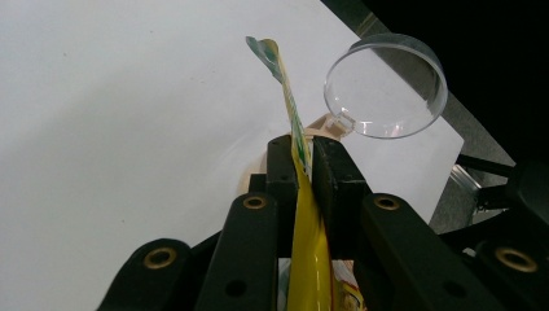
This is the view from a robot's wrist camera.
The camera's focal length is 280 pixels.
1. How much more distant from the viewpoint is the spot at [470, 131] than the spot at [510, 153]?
19.6 cm
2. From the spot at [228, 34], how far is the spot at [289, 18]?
9.3 cm
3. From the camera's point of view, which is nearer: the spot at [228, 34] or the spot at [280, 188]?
the spot at [280, 188]
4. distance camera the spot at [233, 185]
28.9 cm
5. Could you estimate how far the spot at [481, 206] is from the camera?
138.0 cm
